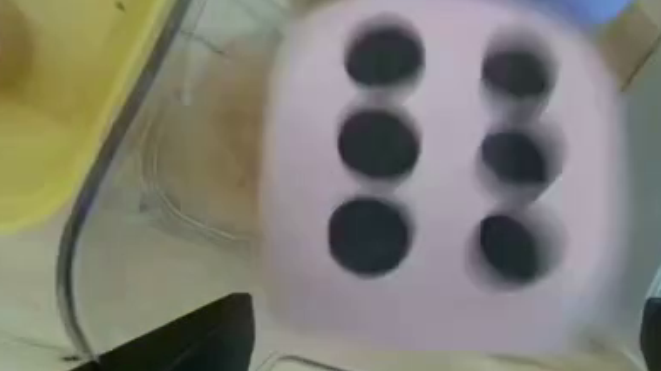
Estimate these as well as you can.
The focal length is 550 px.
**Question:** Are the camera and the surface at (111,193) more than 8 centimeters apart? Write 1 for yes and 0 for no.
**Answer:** 1

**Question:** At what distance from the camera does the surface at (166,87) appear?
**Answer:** 19.7 centimeters.

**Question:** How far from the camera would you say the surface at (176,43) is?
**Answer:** 19.6 centimeters.

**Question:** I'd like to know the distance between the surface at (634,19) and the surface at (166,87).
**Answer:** 21.2 centimeters.

